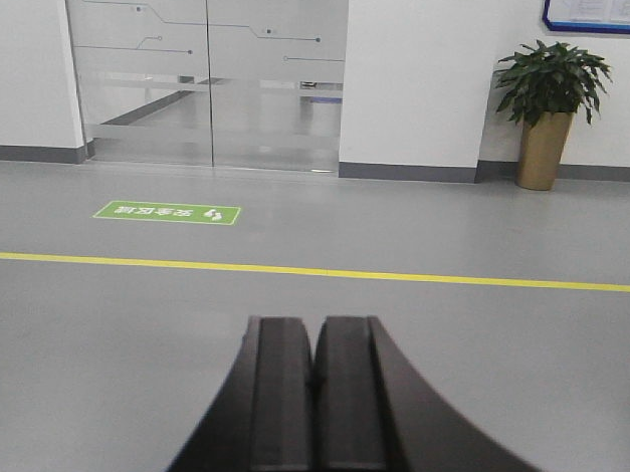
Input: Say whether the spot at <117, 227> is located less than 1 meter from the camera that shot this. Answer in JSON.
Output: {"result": false}
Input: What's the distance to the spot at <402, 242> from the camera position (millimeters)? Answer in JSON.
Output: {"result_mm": 2492}
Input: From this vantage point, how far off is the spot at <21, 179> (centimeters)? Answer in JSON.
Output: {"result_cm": 320.3}
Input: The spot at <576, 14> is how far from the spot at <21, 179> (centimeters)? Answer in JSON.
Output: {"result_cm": 378.4}
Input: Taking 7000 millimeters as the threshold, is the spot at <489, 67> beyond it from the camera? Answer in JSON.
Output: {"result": false}
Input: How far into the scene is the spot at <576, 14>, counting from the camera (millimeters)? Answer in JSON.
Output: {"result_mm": 3260}
